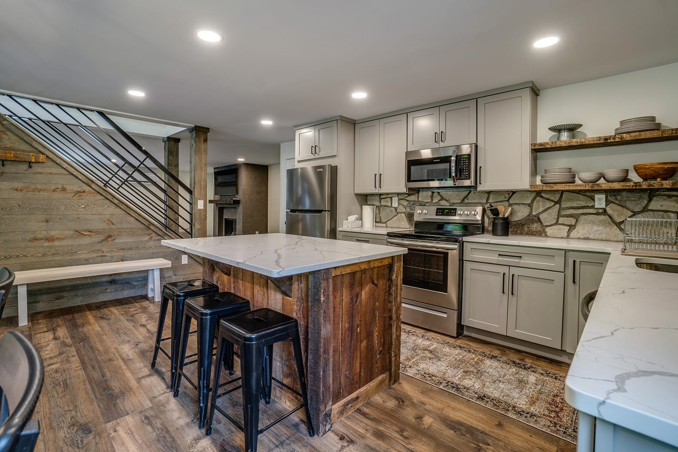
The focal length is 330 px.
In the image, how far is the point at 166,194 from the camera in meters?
4.68

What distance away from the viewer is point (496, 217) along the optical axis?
3.17 meters

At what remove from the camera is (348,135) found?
4.20 meters

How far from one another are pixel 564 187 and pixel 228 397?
304 centimetres

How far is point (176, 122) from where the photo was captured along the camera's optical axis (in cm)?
447

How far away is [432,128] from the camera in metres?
3.53

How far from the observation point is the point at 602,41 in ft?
7.27

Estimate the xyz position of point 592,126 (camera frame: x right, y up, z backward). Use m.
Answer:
(2.21, 0.87, -2.88)

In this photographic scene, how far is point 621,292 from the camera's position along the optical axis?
111cm

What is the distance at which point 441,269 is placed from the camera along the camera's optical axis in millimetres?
3055

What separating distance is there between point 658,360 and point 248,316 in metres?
1.51

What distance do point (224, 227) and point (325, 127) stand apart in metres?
6.35

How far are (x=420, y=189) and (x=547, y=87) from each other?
1540 millimetres

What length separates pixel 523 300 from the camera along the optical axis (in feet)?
8.89

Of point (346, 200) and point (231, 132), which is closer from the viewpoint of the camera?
point (346, 200)

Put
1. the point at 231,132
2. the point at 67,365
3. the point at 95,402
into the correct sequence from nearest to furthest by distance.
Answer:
1. the point at 95,402
2. the point at 67,365
3. the point at 231,132

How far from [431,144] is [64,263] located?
14.1ft

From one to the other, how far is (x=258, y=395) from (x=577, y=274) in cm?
239

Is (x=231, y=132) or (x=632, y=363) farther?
(x=231, y=132)

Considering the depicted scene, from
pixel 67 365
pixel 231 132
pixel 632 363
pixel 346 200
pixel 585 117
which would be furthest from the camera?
pixel 231 132

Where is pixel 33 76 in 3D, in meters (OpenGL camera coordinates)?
(-2.72, 1.33, -2.93)

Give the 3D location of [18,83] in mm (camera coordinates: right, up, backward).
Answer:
(-2996, 1331, -3074)

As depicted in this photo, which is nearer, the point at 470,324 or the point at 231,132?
the point at 470,324
